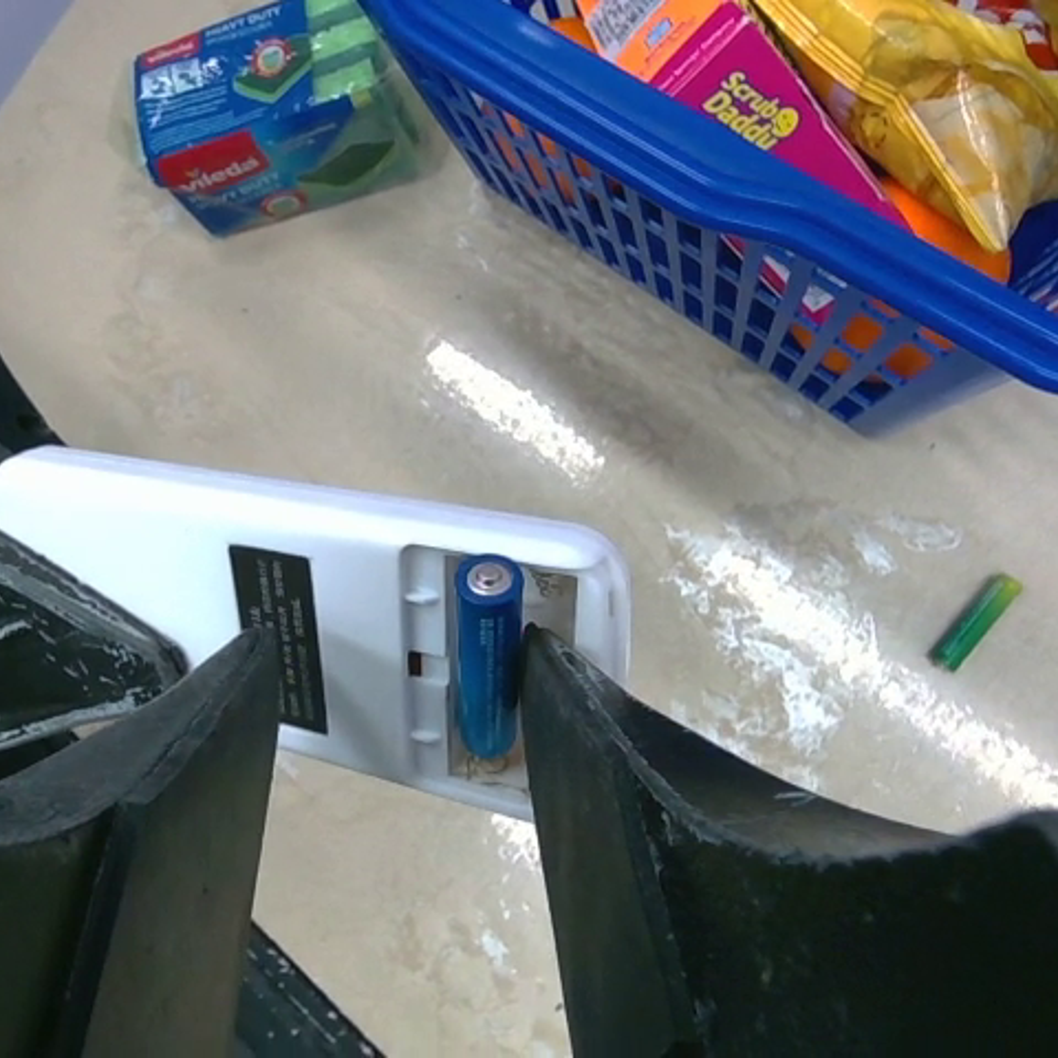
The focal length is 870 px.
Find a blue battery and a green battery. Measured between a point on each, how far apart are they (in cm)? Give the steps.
Blue battery: at (488, 578), depth: about 12.9 cm
Green battery: at (1001, 589), depth: about 33.8 cm
Difference in the image plane: about 22.3 cm
Depth difference = 33.8 - 12.9 = 20.9 cm
Straight-line distance = sqrt(difference in the image plane^2 + depth difference^2) = sqrt(22.3^2 + 20.9^2) = 30.6 cm
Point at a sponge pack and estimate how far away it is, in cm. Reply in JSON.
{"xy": [272, 111], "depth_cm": 38.8}
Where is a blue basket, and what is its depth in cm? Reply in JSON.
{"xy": [631, 175], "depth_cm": 20.0}
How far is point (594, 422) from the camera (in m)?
0.402
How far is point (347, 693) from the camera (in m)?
0.154
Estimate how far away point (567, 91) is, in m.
0.208
